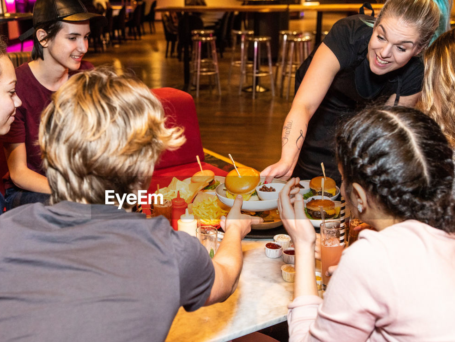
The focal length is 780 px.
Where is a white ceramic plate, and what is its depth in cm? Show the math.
Position in the image: (247, 202)
Endpoints: (217, 196), (277, 204)
Span in the image = sqrt((277 - 217)^2 + (204 - 196)^2) = 61 px
Actual span: about 14.6 cm
Distance from the camera = focal length * actual span / span in the image = 780 * 14.6 / 61 = 186.7 cm
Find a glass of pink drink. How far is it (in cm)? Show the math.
Position in the image: (330, 247)
Endpoints: (324, 289), (332, 220)
Span in the image = sqrt((332 - 324)^2 + (289 - 220)^2) = 69 px
Actual span: about 14.7 cm
Distance from the camera = focal length * actual span / span in the image = 780 * 14.7 / 69 = 166.2 cm
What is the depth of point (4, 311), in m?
1.258
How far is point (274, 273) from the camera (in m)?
1.715
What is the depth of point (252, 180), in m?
1.894
